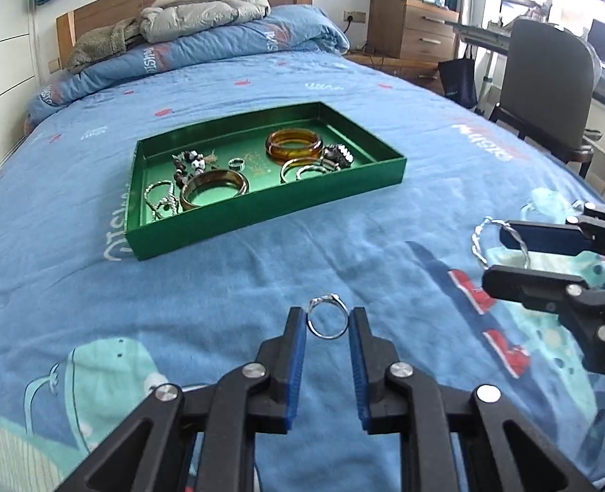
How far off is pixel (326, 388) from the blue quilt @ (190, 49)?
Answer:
1.291 meters
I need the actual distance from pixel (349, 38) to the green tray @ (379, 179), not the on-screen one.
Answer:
1.906 meters
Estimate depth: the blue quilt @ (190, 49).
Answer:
0.942 meters
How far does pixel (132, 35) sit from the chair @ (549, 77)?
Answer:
1.657 meters
